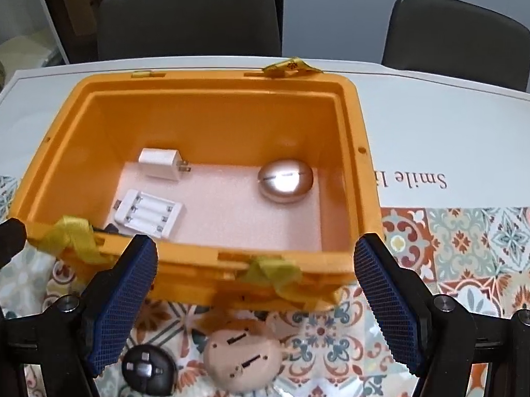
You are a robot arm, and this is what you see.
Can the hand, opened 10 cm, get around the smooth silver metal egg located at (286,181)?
Yep
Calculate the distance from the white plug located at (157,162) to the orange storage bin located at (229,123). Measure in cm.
9.9 cm
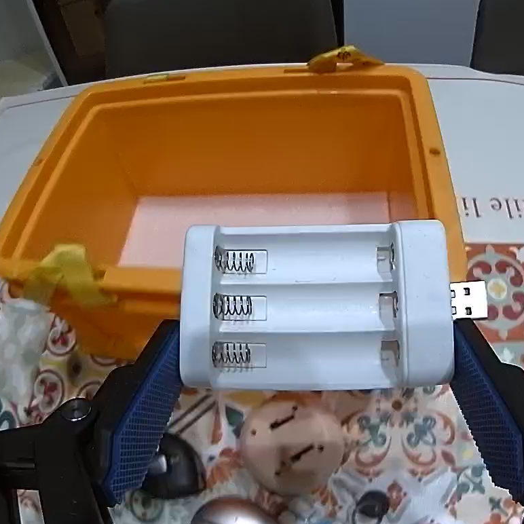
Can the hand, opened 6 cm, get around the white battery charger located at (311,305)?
Yep
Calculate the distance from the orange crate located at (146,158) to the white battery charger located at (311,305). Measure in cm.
30.9 cm
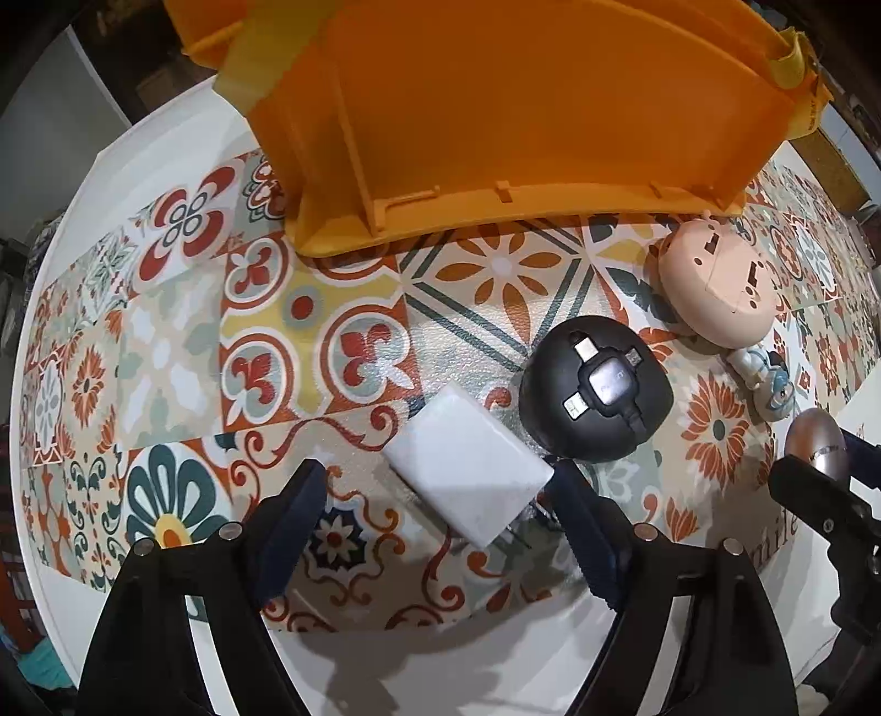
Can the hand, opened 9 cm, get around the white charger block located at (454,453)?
Yep
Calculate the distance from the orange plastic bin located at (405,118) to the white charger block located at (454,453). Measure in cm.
11.2 cm
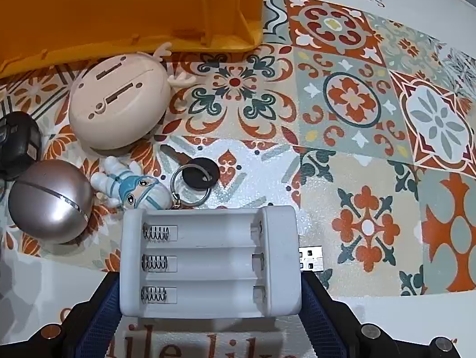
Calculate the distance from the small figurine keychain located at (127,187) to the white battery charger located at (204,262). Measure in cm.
5.9 cm
